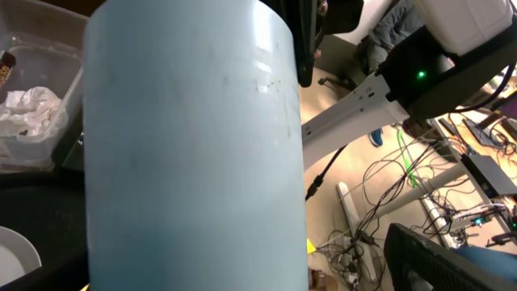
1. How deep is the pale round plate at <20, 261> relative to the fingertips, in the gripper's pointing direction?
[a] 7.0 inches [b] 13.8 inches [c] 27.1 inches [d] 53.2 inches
[a] 7.0 inches
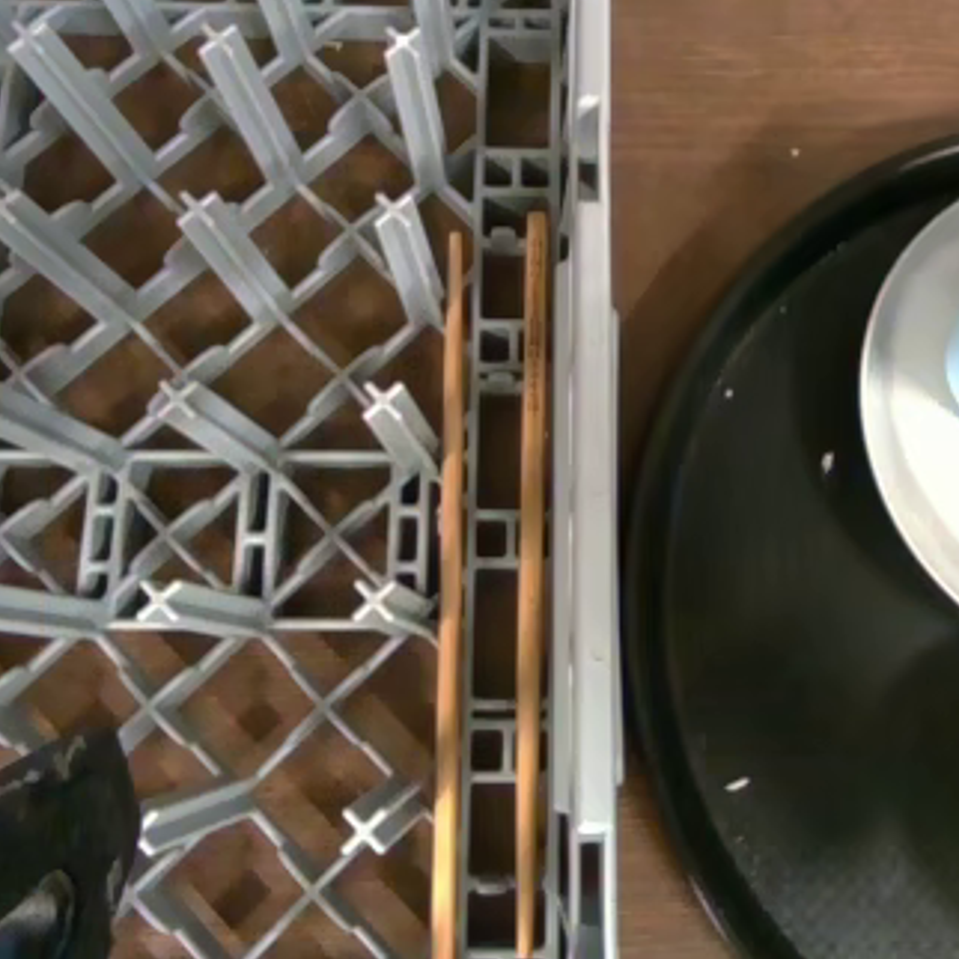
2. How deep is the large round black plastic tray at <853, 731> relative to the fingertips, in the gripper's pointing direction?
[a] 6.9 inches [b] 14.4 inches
[a] 6.9 inches
